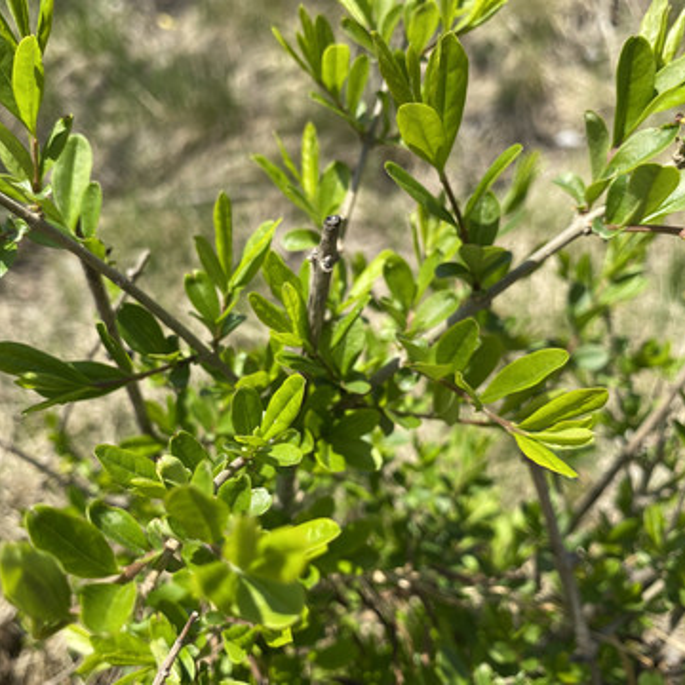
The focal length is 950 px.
Q: From the camera, how far is the dry stick at (x=88, y=261)? Tell me briefly.
A: 27 centimetres.
Q: Before the grasp: does the young leaf at (x=632, y=86) fit within a 3 centimetres grip aperture?
A: yes
Q: Determine the physical width of the green leaf at (x=448, y=86). Tell me briefly.
A: roughly 1 centimetre
Q: Guess the length of the young leaf at (x=632, y=86). Tell me briefly.
A: Probably 3 centimetres.
Q: Need to know how long the green leaf at (x=448, y=86) is before moving on. Answer in a sentence.
A: It measures roughly 3 centimetres.
